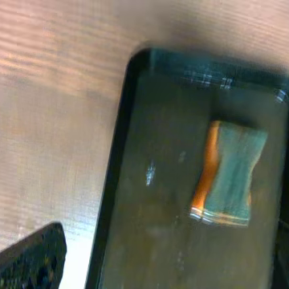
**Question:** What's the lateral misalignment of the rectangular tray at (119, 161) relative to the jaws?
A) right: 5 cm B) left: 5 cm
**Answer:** B

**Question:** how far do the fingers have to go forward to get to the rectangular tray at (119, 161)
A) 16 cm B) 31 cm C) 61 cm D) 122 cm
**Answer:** A

